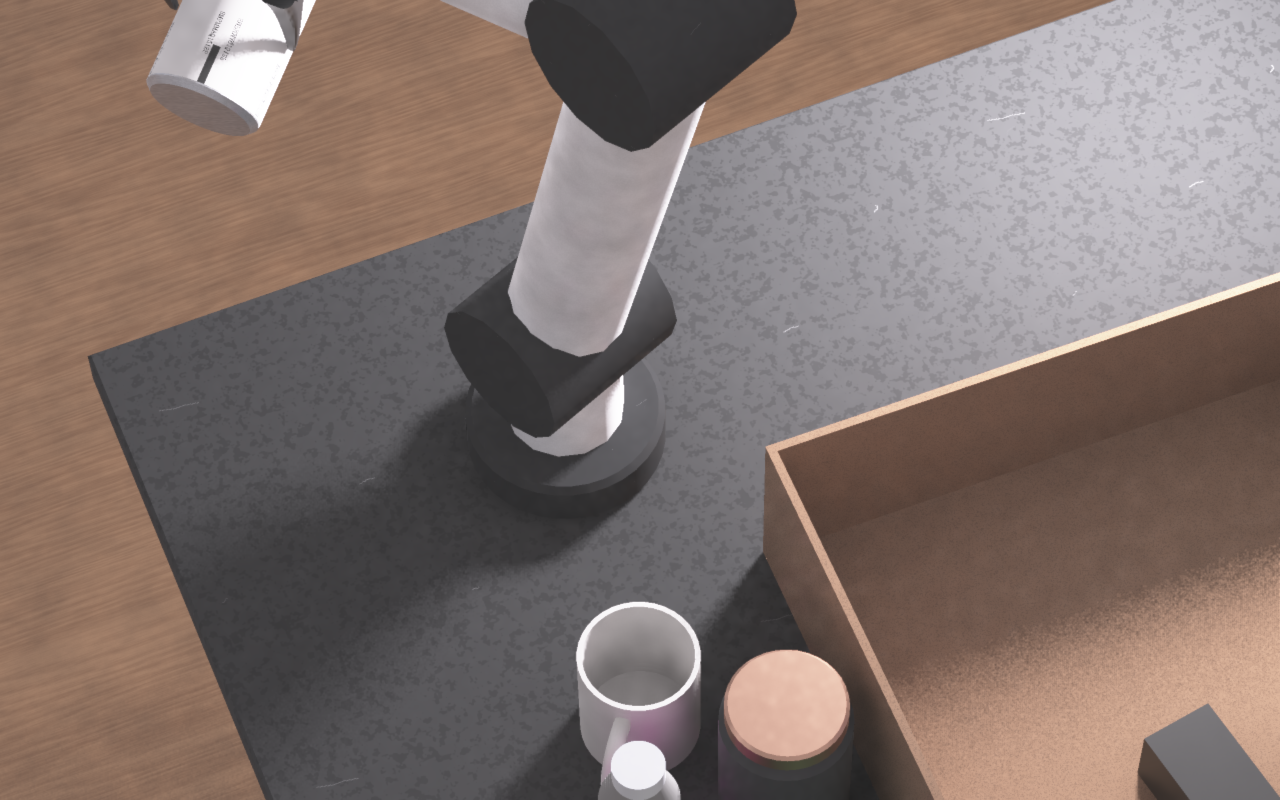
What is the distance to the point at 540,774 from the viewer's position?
7.701 ft

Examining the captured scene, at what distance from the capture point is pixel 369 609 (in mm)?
2409

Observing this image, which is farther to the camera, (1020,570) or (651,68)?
(1020,570)

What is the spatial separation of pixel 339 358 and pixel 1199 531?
54.2 cm

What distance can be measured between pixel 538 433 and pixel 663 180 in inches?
11.09

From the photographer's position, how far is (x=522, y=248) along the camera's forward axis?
226.7 cm

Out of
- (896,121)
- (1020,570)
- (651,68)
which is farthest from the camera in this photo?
(896,121)

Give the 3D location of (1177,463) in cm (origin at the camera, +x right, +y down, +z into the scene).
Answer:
(32.9, 3.9, 245.3)

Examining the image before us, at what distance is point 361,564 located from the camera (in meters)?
2.426

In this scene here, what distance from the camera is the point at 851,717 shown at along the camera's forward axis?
7.407 feet

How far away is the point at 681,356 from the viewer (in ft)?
8.213

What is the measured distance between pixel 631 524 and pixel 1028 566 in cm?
24.1

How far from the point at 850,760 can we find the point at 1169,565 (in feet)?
0.864

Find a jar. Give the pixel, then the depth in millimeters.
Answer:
(785, 731), 2233 millimeters

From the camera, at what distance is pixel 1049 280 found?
253.0 cm

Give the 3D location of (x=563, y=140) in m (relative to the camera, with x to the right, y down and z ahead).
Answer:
(-0.040, -0.137, 2.118)

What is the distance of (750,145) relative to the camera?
101.97 inches

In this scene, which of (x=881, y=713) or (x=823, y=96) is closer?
(x=881, y=713)
